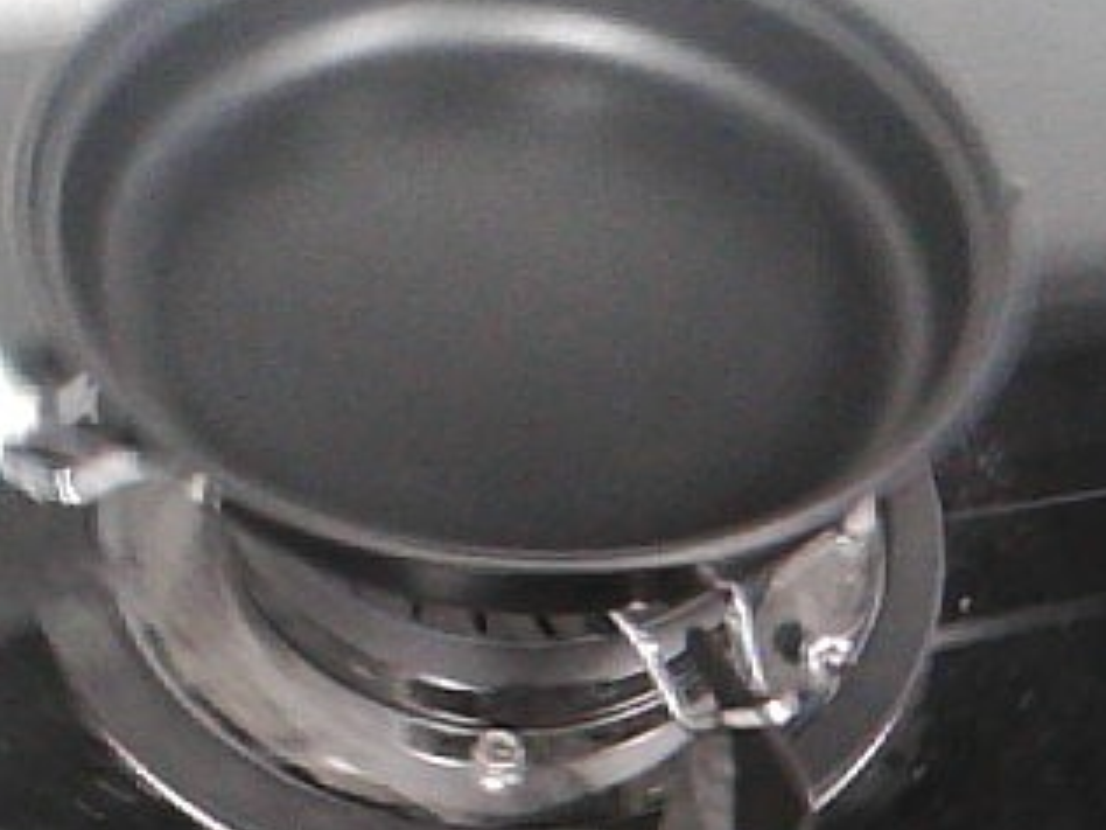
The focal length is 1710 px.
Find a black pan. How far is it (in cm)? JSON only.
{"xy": [540, 253], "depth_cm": 32.7}
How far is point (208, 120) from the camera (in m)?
0.33
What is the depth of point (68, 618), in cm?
32.6
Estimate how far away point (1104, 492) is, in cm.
38.4
